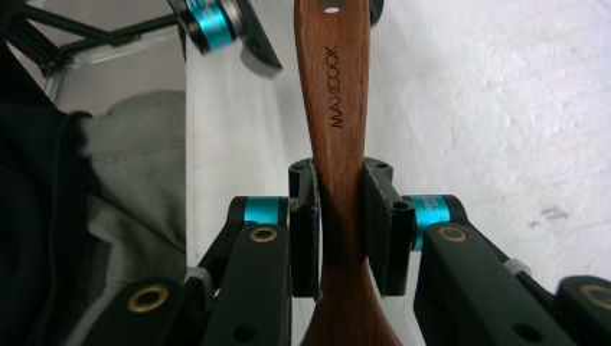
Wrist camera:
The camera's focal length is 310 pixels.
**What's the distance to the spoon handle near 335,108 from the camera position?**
3.4 inches

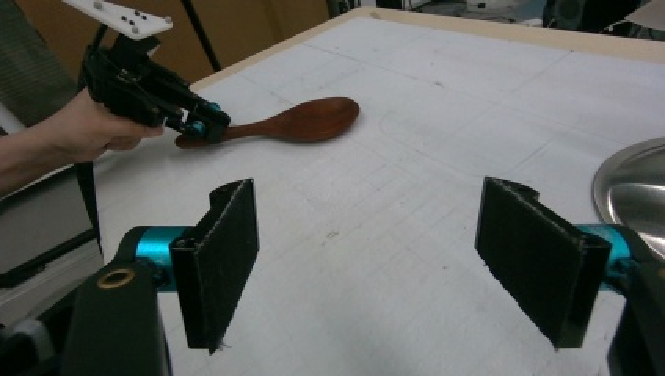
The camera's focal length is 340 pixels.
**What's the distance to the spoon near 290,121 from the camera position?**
14.8 inches

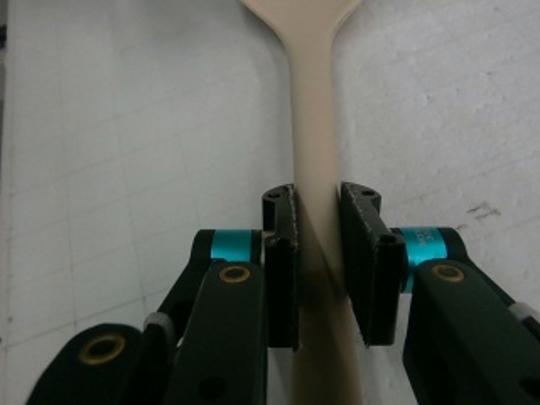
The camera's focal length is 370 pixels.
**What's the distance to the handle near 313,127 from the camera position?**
4.6 inches

